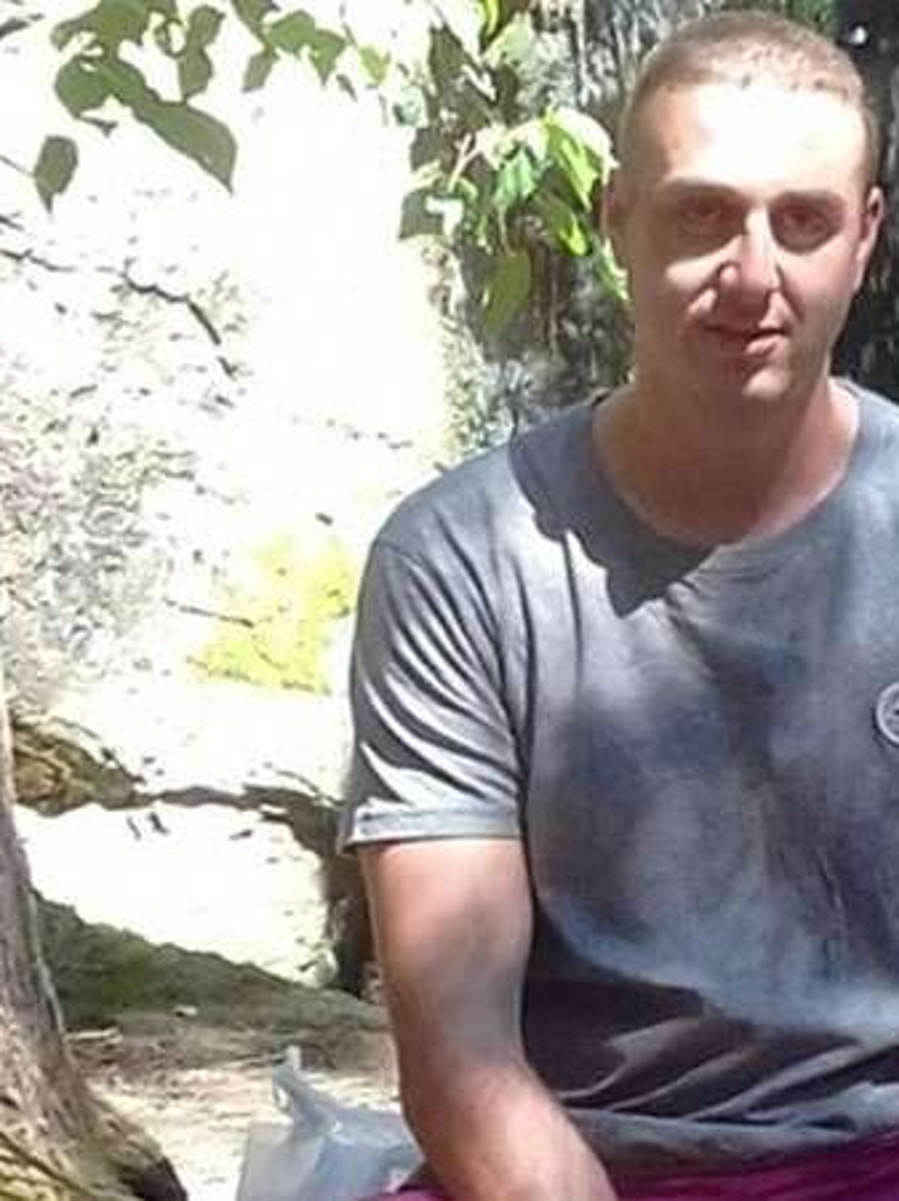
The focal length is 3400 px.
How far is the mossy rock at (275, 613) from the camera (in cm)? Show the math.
Edges: (298, 535), (266, 687)
Actual span: about 29.0 cm
Apparent span = sqrt((298 - 266)^2 + (687 - 535)^2) = 155 px
Distance = focal length * actual span / apparent span = 3400 * 29.0 / 155 = 636.1 cm
